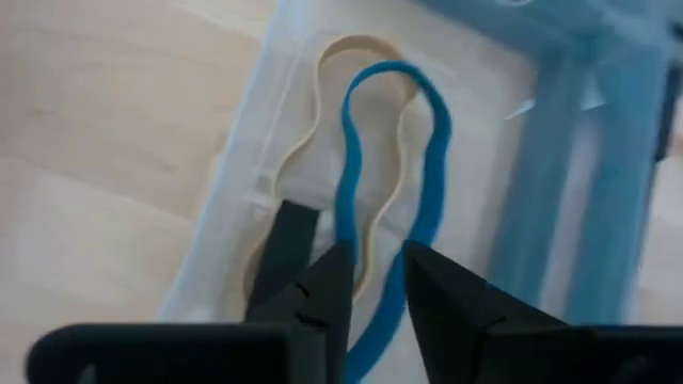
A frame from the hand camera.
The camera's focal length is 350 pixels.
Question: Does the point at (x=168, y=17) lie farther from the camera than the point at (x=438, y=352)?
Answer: Yes.

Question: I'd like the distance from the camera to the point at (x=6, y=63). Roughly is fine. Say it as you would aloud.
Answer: Fifteen centimetres.

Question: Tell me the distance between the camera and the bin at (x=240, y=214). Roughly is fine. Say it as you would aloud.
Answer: Sixteen centimetres.

